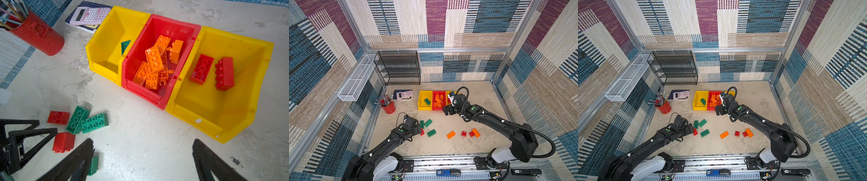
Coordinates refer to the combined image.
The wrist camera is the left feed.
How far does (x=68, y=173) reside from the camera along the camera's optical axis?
6.6 centimetres

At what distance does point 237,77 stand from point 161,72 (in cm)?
16.1

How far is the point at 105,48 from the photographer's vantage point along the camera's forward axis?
0.31 m

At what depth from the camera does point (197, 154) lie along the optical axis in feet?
0.28

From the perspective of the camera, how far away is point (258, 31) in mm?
262

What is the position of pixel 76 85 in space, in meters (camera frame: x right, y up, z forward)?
(-0.218, 0.011, 0.333)

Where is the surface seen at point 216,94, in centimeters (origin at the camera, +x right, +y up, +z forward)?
(17.0, -1.0, 23.5)

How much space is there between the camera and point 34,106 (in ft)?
1.13

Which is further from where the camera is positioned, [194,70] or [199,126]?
[194,70]

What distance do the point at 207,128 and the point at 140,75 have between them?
7.39 inches

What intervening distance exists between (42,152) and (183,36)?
482mm

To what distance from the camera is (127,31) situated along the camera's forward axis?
34.3 centimetres

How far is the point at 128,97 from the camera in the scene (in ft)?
0.93

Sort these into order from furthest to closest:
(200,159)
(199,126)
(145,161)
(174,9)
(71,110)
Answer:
(174,9) → (71,110) → (145,161) → (199,126) → (200,159)

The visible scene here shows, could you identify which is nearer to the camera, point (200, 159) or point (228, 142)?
point (200, 159)

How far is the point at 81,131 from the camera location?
0.28m

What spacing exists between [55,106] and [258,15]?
2.102 feet
